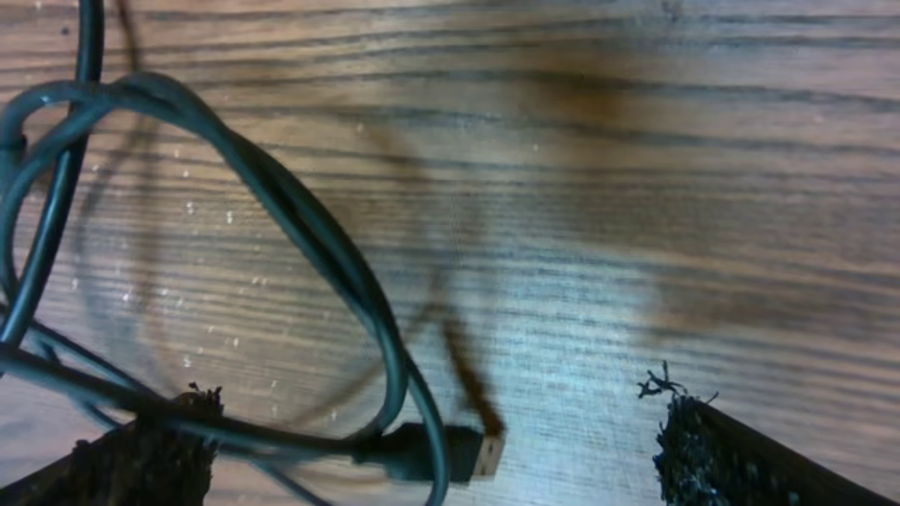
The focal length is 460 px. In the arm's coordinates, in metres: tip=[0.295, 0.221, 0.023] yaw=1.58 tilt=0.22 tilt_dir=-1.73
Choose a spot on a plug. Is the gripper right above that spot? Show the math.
Plug: pixel (398, 450)
Where the gripper would land: (470, 338)
Gap right in the picture ≈ -0.019 m
Gap up in the picture ≈ -0.039 m
Picture right, in the arm's axes = (cos(yaw), sin(yaw)) = (cos(1.58), sin(1.58)) = (-0.009, 1.000)
Picture up, in the arm's axes = (-sin(yaw), cos(yaw)) = (-1.000, -0.009)
Move = gap right * picture right + gap up * picture up = -0.019 * (-0.009, 1.000) + (-0.039) * (-1.000, -0.009) = (0.039, -0.019) m
Goal = tip + move = (0.295, 0.221) + (0.039, -0.019) = (0.334, 0.202) m
Distance to move = sqrt(0.039^2 + (-0.019)^2) = 0.043 m
Lined up (within 0.02 m)? 0.043 >= 0.02, so no
